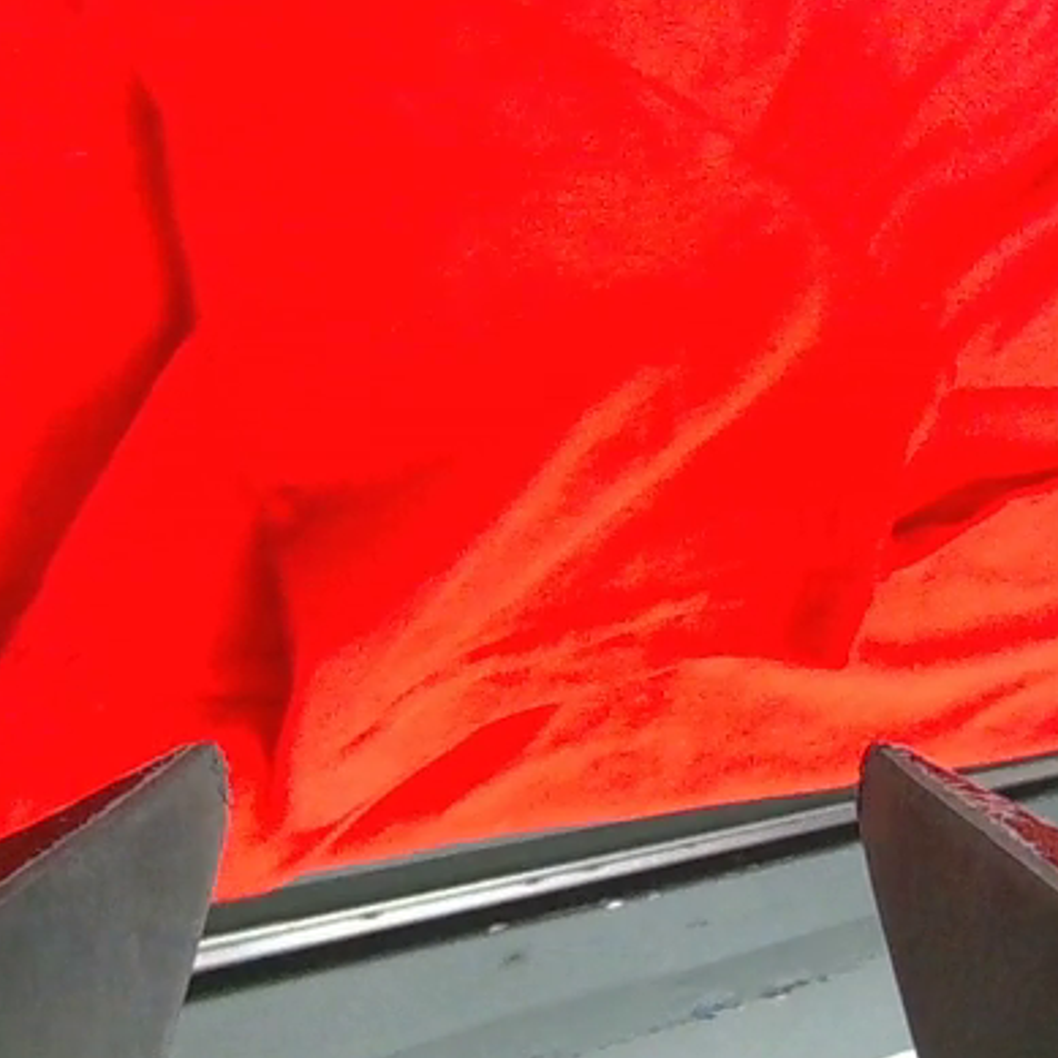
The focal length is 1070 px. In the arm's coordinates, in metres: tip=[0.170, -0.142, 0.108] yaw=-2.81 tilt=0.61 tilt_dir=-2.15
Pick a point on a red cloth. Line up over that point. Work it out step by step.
Red cloth: at (523, 401)
Spot straight below the gripper: (309, 532)
Offset right in the picture ≈ 0.048 m
Offset up in the picture ≈ 0.020 m
Picture right, in the arm's axes = (cos(yaw), sin(yaw)) = (cos(-2.81), sin(-2.81)) = (-0.946, -0.326)
Picture up, in the arm's axes = (-sin(yaw), cos(yaw)) = (0.326, -0.946)
Move = offset right · picture right + offset up · picture up = 0.048 · (-0.946, -0.326) + 0.020 · (0.326, -0.946) = (-0.039, -0.035) m
Goal = tip + move = (0.170, -0.142) + (-0.039, -0.035) = (0.131, -0.177) m
Distance to move = √((-0.039)² + (-0.035)²) = 0.052 m
Lined up before the move (within 0.02 m)? 0.052 ≥ 0.02, so no
